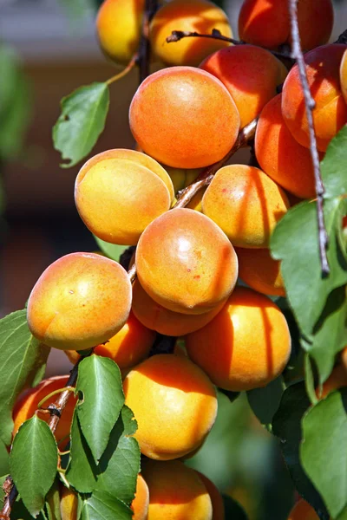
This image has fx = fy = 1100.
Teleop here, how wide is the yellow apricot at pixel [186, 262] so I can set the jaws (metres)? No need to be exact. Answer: Approximately 0.04 m.
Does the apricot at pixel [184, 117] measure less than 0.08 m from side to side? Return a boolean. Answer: True
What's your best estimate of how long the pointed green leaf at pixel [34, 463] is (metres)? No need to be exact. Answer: Approximately 0.04 m.
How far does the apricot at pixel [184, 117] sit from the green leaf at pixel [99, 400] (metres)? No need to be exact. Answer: Approximately 0.13 m.
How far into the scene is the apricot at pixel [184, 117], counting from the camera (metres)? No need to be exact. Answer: Approximately 0.49 m.
